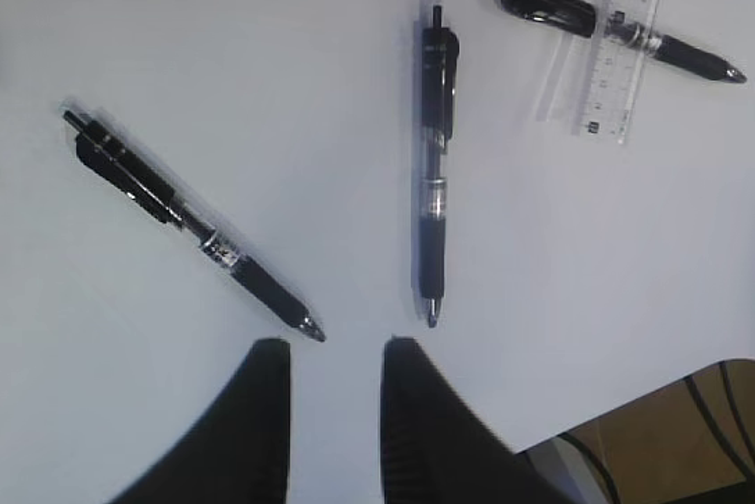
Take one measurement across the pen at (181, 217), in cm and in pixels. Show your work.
Physical span ≈ 14.3 cm
Endpoints: (68, 123), (324, 336)
Span in the image = √((324 - 68)² + (336 - 123)²) = 333 px
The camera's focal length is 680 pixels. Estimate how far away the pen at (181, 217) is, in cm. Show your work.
Depth = focal length · physical span / span in the image = 680 · 14.3 / 333 = 29.2 cm
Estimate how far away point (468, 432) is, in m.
0.087
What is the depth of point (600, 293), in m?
0.352
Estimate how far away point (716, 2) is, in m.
0.328
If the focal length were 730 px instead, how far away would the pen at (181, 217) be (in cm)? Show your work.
Depth = focal length · physical span / span in the image = 730 · 14.3 / 333 = 31.3 cm
